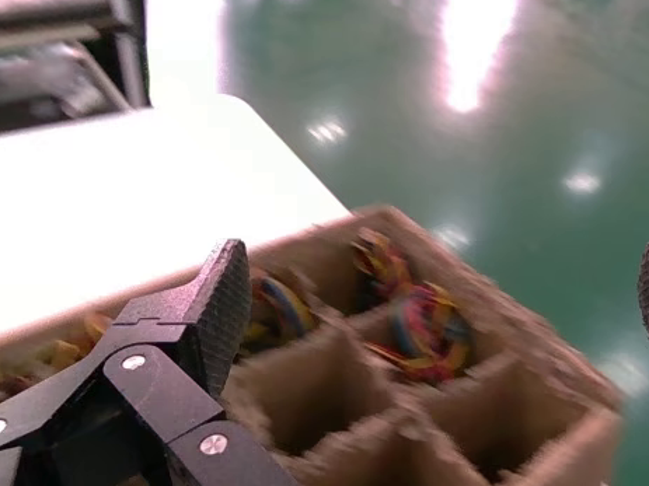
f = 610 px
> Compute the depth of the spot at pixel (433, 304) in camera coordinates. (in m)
0.435 m, roughly.
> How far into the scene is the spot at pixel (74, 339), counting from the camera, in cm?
It's 43.0 cm away.
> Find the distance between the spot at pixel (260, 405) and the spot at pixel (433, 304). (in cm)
I'd say 13.8 cm.
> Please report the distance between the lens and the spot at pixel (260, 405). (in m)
I'd say 0.425 m.
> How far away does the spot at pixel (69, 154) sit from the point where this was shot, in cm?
Around 100.6 cm.
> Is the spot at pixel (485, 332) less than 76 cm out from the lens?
Yes.
